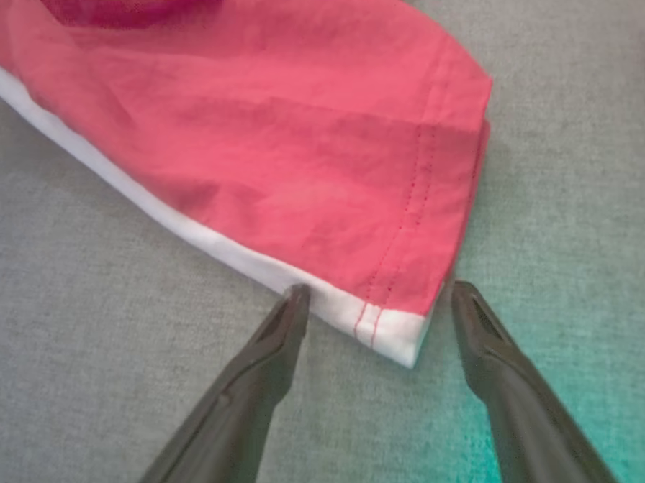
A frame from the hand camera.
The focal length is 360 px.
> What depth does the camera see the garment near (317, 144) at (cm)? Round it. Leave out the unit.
13
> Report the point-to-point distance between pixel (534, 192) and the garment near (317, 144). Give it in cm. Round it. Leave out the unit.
7
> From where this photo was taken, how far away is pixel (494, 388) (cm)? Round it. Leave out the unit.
7
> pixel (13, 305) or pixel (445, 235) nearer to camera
pixel (445, 235)
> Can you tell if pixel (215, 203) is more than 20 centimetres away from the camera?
No.
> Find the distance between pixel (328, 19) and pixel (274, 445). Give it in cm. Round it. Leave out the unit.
14
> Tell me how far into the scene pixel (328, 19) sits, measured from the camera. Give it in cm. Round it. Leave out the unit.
13
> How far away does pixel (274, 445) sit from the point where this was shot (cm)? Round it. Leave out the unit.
10
